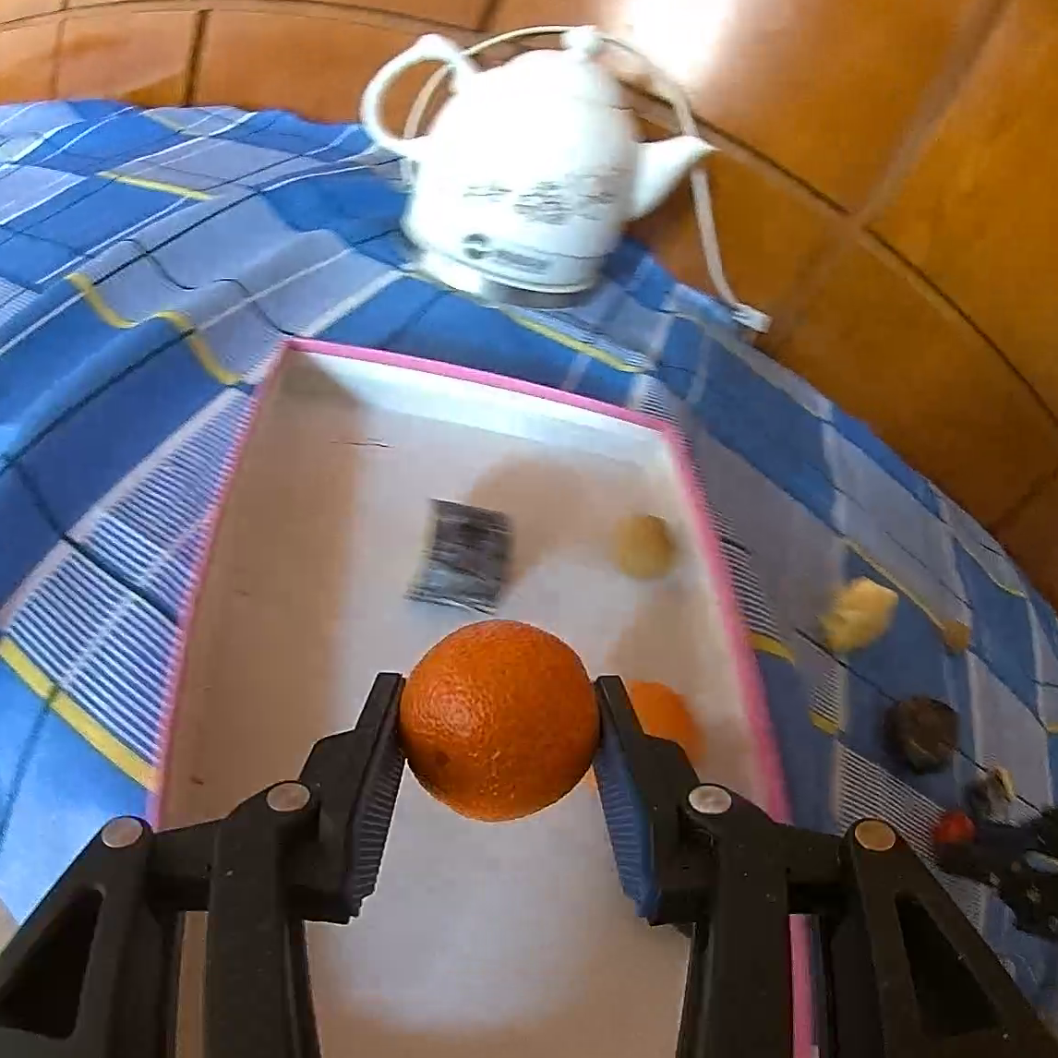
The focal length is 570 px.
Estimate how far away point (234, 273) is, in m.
0.267
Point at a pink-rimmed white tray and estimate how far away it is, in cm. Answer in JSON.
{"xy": [464, 382], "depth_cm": 24.2}
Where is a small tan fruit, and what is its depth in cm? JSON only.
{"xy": [644, 546], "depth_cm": 22.5}
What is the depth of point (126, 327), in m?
0.233
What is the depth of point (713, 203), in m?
0.424
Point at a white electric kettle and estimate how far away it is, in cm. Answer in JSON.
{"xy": [538, 174], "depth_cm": 28.6}
